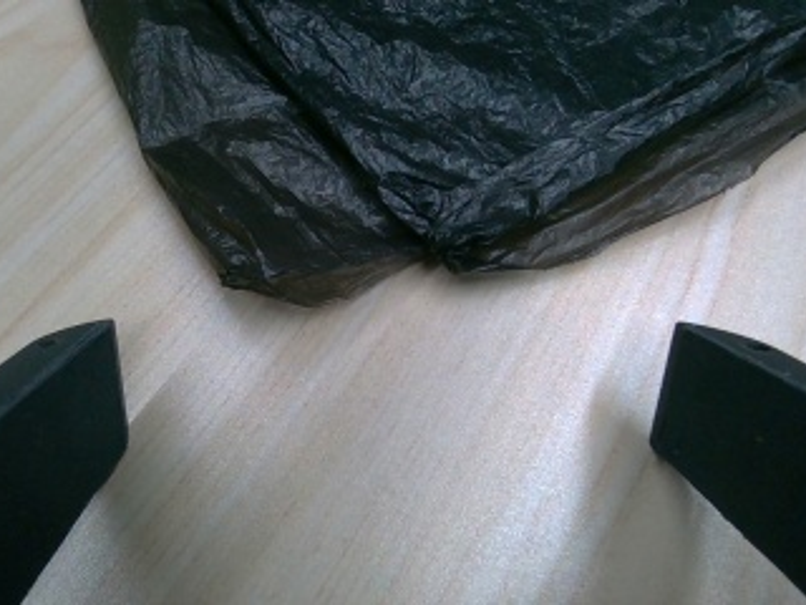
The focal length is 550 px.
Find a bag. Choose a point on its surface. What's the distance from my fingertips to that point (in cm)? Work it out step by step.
Where the fingertips would meet: pixel (386, 339), depth ≈ 11.4 cm
Bag: pixel (411, 139), depth ≈ 10.5 cm
Ahead = object depth - fingertip depth = 10.5 - 11.4 = -0.9 cm
Right of the fingertips ≈ 0.4 cm
Down from the fingertips ≈ -3.9 cm
Distance = √(ahead² + right² + down²) = √((-0.9)² + 0.4² + (-3.9)²) = 4.0 cm
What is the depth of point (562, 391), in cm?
10.0
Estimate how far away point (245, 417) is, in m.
0.098
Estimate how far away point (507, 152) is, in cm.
10.5
